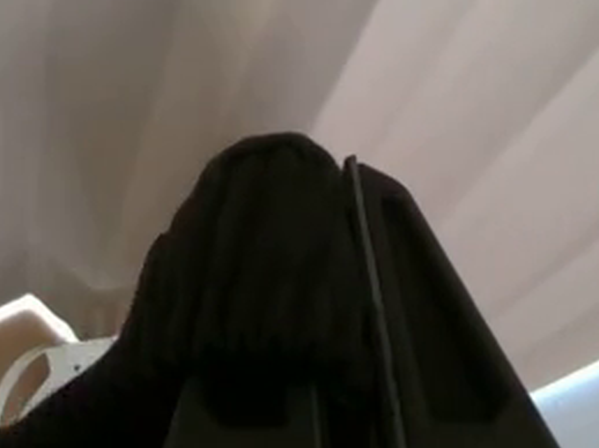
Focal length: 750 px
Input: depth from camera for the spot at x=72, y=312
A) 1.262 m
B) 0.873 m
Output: A) 1.262 m
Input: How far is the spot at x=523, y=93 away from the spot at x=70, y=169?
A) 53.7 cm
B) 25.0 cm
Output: A) 53.7 cm
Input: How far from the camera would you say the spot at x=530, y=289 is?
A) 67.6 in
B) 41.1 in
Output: B) 41.1 in
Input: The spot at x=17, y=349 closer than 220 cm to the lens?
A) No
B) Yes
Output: B) Yes
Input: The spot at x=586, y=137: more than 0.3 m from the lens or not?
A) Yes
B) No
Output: A) Yes
